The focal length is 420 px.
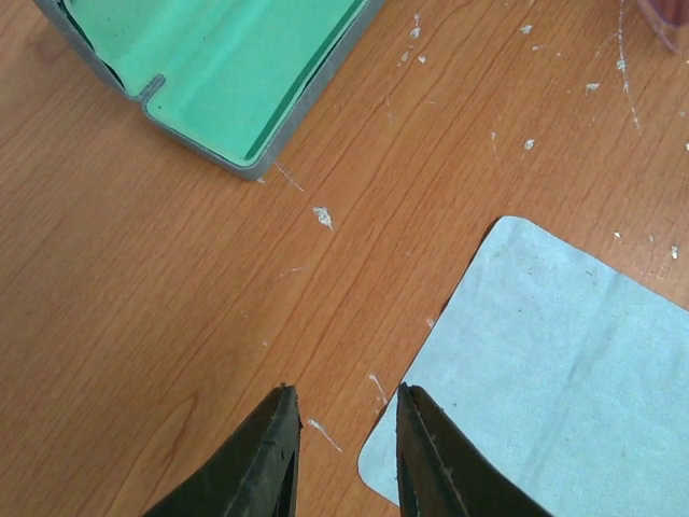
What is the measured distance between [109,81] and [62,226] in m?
0.073

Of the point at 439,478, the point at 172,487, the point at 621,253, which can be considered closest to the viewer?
the point at 439,478

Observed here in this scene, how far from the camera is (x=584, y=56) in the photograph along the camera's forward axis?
0.219 m

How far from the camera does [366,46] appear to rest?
22.2 cm

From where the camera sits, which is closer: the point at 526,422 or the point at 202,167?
the point at 526,422

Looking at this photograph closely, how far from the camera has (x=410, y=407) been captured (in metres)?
0.083

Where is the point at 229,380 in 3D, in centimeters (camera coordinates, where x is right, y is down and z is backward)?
(-4.9, 5.3, -18.6)

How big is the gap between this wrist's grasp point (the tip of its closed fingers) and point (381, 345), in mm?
95

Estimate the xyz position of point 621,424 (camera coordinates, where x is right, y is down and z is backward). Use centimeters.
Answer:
(12.1, 7.1, -17.9)

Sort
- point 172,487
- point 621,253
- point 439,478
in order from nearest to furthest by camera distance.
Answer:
point 439,478
point 172,487
point 621,253

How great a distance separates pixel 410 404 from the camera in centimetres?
8.3

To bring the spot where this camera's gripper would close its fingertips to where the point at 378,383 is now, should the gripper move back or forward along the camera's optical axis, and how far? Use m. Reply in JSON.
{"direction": "forward", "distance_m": 0.090}

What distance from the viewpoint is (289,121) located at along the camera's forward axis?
0.654 ft

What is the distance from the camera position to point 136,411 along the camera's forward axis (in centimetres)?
18.3

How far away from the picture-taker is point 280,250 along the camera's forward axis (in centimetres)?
19.8

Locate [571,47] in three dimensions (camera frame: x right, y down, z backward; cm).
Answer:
(12.2, -11.2, -22.1)

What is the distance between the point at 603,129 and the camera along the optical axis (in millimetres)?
210

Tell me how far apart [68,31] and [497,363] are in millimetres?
216

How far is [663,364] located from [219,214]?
21.4 cm

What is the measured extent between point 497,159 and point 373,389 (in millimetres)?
126

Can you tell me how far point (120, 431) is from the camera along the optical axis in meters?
0.181

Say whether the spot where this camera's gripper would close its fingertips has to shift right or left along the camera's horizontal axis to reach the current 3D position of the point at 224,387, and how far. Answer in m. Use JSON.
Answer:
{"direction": "left", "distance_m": 0.053}

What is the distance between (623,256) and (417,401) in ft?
0.541

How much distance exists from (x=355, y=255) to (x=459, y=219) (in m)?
0.053

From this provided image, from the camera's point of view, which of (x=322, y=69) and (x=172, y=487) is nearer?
(x=172, y=487)

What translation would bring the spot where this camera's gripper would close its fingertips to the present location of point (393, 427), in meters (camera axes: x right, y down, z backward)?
(0.021, 0.037, -0.085)
